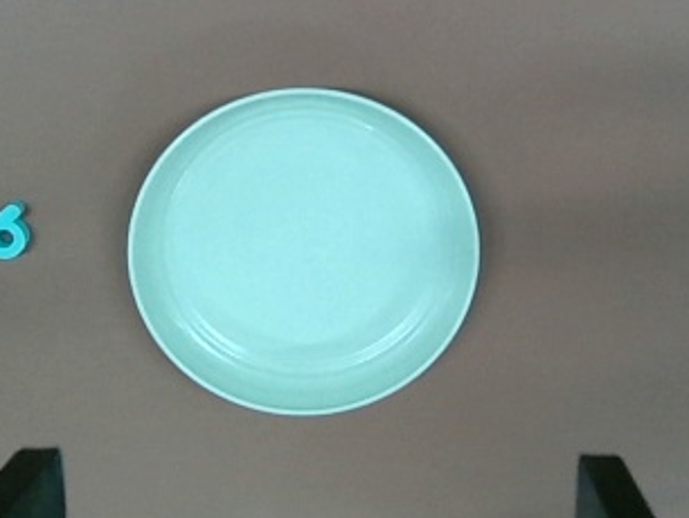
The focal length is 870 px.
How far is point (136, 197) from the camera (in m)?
0.504
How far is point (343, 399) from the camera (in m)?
0.521
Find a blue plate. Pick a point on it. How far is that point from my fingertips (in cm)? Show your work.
Where the fingertips would meet: at (328, 474), depth ≈ 16.4 cm
Blue plate: at (307, 237), depth ≈ 51.1 cm
Forward = object depth - fingertip depth = 51.1 - 16.4 = 34.7 cm
Right of the fingertips ≈ -3.5 cm
Down from the fingertips ≈ -1.3 cm
Straight-line distance = √(forward² + right² + down²) = √(34.7² + (-3.5)² + (-1.3)²) = 34.9 cm
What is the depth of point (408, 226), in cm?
51.1
